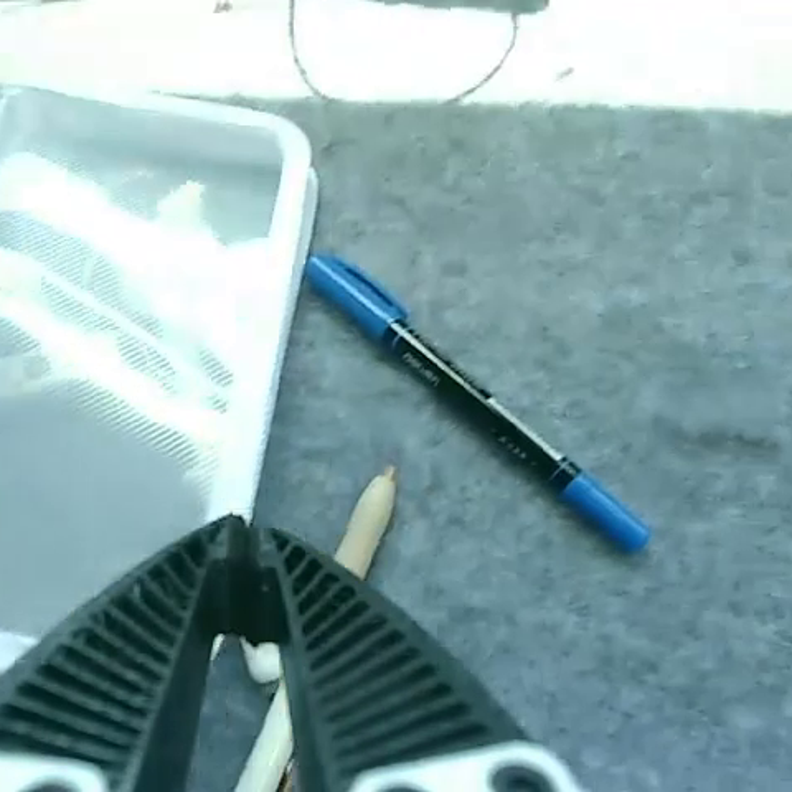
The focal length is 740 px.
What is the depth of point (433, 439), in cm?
23.9
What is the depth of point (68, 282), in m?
0.280
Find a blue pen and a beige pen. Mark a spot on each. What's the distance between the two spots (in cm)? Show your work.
Blue pen: at (477, 406), depth ≈ 23.3 cm
Beige pen: at (365, 515), depth ≈ 22.5 cm
Difference across the image ≈ 4.9 cm
Depth difference = 23.3 - 22.5 = 0.8 cm
Straight-line distance = sqrt(difference across the image^2 + depth difference^2) = sqrt(4.9^2 + 0.8^2) = 5.0 cm
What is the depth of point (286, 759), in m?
0.205
